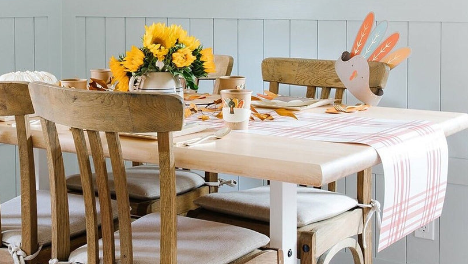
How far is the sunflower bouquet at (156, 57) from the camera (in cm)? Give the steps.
Endpoints: (110, 59), (214, 56)
Actual size ≈ 28.5 cm
Size in pixels = √((214 − 110)² + (59 − 56)²) = 104 px
Focal length ≈ 790 px
Depth = focal length × actual size ÷ size in pixels = 790 × 28.5 ÷ 104 = 216.5 cm
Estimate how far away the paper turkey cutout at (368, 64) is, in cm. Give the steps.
Endpoints: (397, 32), (354, 97)
Actual size ≈ 24.2 cm
Size in pixels = √((397 − 354)² + (97 − 32)²) = 78 px
Depth = focal length × actual size ÷ size in pixels = 790 × 24.2 ÷ 78 = 245.1 cm
